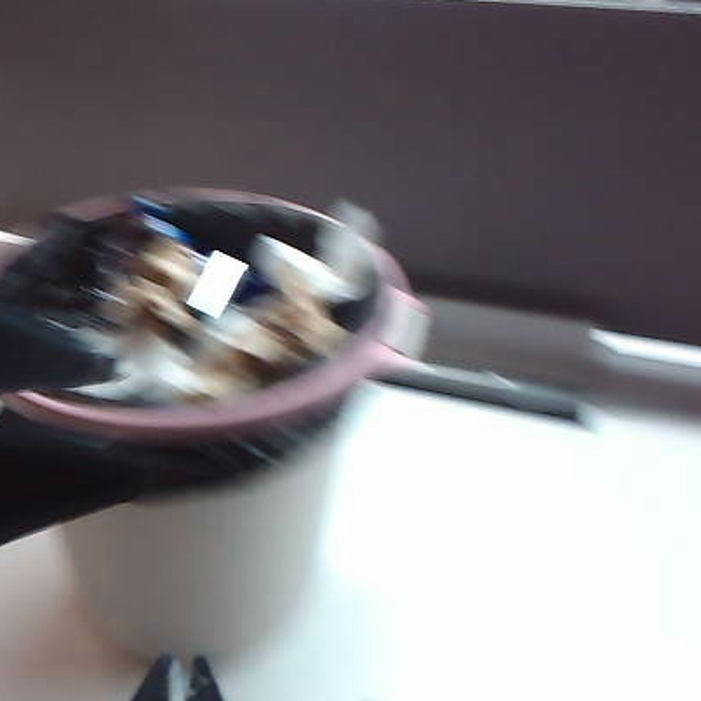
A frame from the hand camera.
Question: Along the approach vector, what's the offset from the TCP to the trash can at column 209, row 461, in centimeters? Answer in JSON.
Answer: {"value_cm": 23.3}

